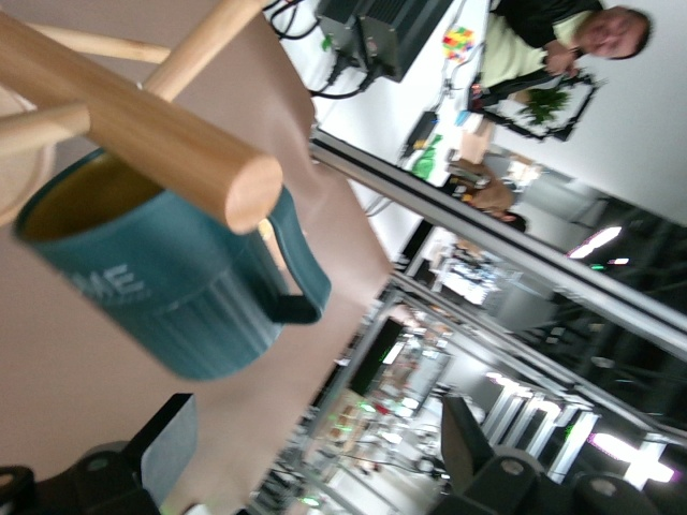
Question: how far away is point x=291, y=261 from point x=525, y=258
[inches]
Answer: 19.4 inches

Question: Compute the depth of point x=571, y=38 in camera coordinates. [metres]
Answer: 1.674 metres

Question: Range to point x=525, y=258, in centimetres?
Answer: 58.1 centimetres

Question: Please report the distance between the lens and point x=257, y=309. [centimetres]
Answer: 18.6 centimetres

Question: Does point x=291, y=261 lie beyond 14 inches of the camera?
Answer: no

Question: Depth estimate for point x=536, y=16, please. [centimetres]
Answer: 160.5 centimetres

